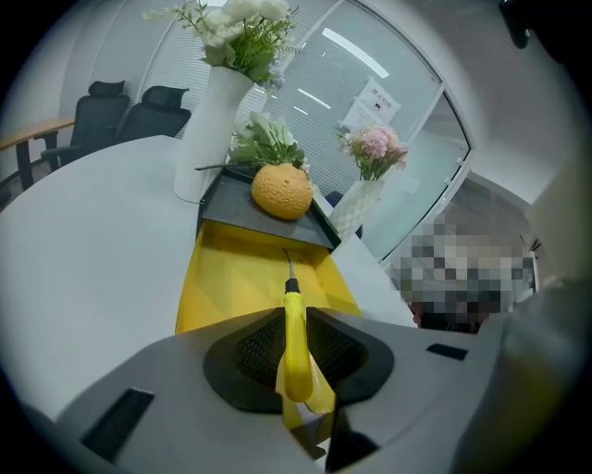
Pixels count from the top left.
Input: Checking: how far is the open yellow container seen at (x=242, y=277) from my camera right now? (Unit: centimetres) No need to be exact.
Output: Estimated at 17 centimetres.
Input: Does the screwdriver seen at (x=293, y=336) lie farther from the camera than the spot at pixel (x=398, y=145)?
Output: No
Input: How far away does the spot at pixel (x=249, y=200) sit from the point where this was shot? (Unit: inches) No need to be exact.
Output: Roughly 8 inches from the viewpoint.
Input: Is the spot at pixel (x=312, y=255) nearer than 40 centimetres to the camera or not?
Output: Yes
